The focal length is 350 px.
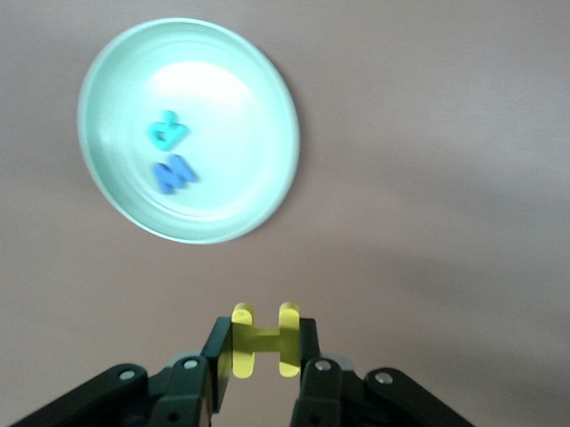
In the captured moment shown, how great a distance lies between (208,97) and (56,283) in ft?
0.937

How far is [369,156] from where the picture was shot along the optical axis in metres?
0.333

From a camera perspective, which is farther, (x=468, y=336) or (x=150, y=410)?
(x=468, y=336)

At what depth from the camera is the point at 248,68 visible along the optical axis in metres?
0.302

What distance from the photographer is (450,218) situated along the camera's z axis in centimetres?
34.5

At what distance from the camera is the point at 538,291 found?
0.362 metres

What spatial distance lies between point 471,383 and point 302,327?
1.204ft

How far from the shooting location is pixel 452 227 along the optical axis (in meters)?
0.348

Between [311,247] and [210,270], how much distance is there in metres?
0.114

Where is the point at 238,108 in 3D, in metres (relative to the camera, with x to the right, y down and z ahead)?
(-0.043, -0.096, 0.321)

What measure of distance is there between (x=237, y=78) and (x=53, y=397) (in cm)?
47.9

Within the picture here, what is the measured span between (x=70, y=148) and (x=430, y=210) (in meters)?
0.367

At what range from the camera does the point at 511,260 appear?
1.160ft

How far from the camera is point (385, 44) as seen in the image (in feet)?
0.989

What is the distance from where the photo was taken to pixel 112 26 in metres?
0.315

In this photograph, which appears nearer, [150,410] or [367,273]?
[150,410]

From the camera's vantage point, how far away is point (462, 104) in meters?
0.311

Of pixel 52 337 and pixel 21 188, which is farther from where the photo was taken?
pixel 52 337

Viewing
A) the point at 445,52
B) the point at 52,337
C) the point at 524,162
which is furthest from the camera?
the point at 52,337

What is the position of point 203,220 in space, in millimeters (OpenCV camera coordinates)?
(-82, 7, 353)

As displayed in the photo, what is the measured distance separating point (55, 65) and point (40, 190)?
13.0 centimetres

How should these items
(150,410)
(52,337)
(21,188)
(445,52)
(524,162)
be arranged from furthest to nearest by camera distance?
(52,337), (21,188), (524,162), (445,52), (150,410)

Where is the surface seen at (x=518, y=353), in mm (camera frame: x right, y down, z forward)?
(263, 158, 388)
